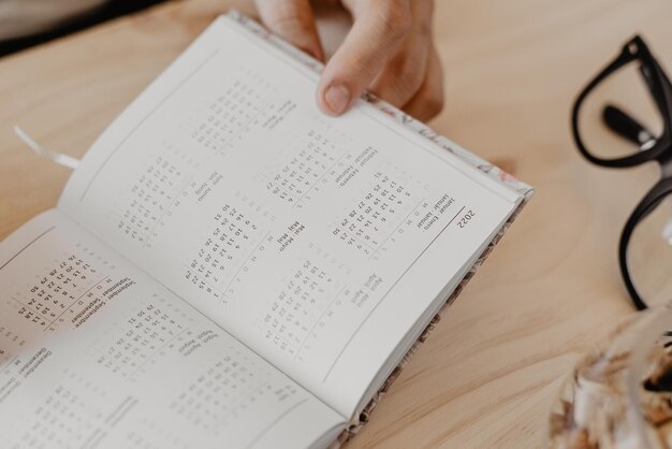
A grasp on the eyeglass lens near [619, 115] requires a jaw opening of about 5.1 cm.
From the image, the width of the eyeglass temple arm near [626, 126] is estimated at 1.1 cm.
From the camera's viewpoint, the farther of the book page near [285, 212] and the eyeglass temple arm near [626, 126] is the eyeglass temple arm.
